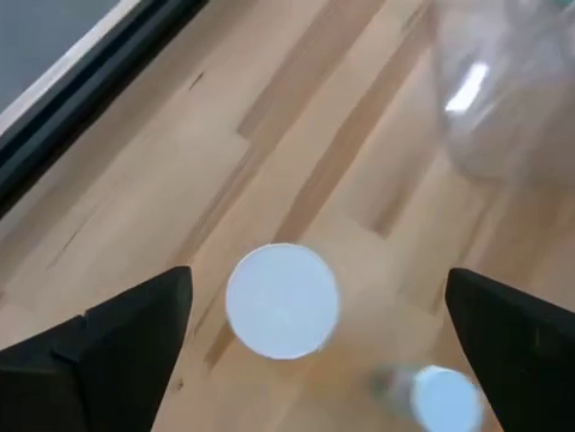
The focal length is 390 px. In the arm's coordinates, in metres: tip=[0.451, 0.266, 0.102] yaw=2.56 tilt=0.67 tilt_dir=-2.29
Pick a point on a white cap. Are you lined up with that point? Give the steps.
White cap: pixel (283, 299)
Spot straight below the gripper: (307, 302)
Offset right in the image ≈ -0.009 m
Offset up in the image ≈ 0.001 m
Image right, in the arm's axes = (cos(yaw), sin(yaw)) = (cos(2.56), sin(2.56)) = (-0.836, 0.549)
Image up, in the arm's axes = (-sin(yaw), cos(yaw)) = (-0.549, -0.836)
Move = offset right × image right + offset up × image up = -0.009 × (-0.836, 0.549) + 0.001 × (-0.549, -0.836) = (0.007, -0.006) m
Goal = tip + move = (0.451, 0.266) + (0.007, -0.006) = (0.458, 0.260) m
Distance to move = √(0.007² + (-0.006)²) = 0.009 m
Lined up (within 0.02 m)? 0.009 < 0.02, so yes
